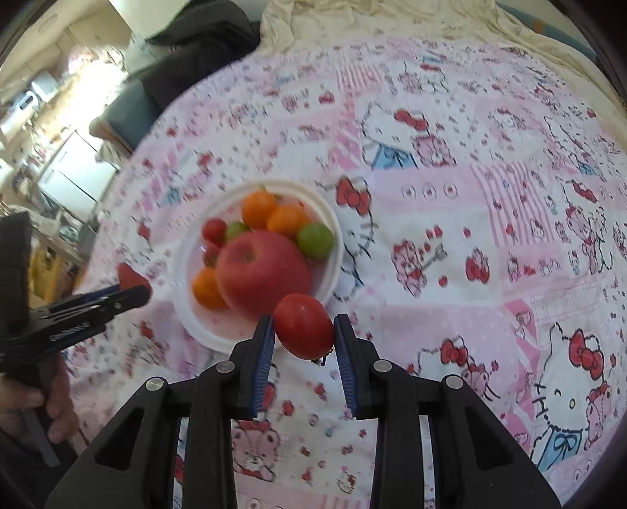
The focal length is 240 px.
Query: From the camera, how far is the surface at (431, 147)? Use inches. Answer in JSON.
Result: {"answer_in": 9.1}
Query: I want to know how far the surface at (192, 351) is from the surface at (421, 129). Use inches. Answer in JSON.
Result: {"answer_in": 15.0}
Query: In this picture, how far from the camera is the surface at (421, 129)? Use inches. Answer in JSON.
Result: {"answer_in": 9.8}
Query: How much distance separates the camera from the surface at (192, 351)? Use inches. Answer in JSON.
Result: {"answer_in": 9.2}
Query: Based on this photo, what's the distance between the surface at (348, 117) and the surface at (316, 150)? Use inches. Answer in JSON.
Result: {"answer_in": 3.0}
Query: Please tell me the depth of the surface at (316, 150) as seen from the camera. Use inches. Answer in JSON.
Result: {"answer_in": 11.4}
